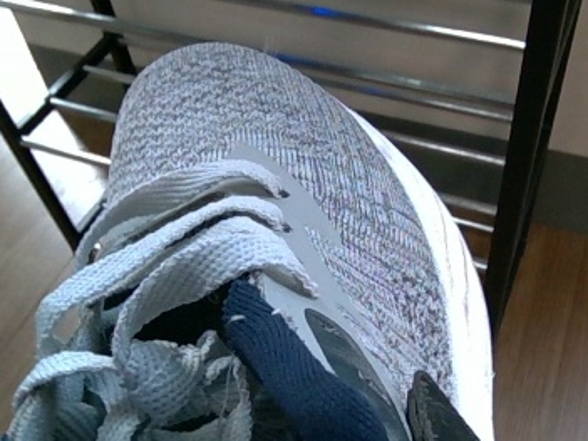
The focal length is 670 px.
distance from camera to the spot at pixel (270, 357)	79 mm
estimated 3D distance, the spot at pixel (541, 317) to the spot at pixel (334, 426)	688 mm
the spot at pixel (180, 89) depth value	196 mm
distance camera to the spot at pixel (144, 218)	119 mm
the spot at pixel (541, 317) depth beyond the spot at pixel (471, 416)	573 mm
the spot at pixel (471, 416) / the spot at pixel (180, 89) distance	121 mm
